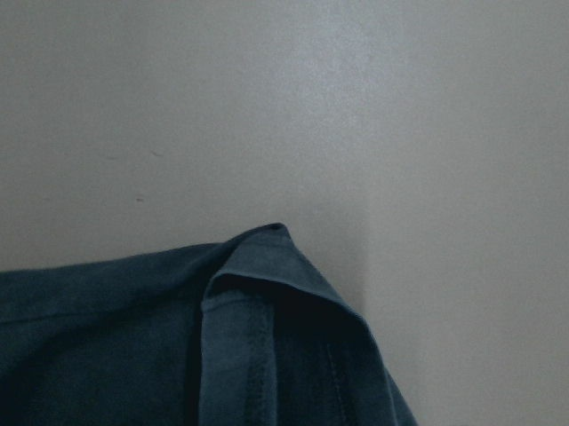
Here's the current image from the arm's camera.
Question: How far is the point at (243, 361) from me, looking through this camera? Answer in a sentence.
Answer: The depth of the point at (243, 361) is 160 mm.

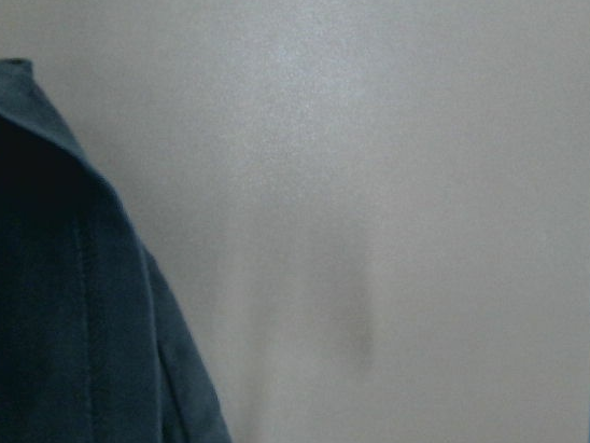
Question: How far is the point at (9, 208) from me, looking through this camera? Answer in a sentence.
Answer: The depth of the point at (9, 208) is 158 mm.

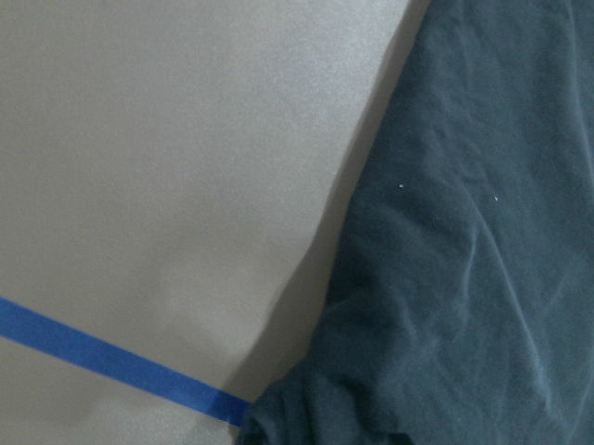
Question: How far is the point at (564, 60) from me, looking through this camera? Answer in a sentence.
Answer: The depth of the point at (564, 60) is 224 mm.

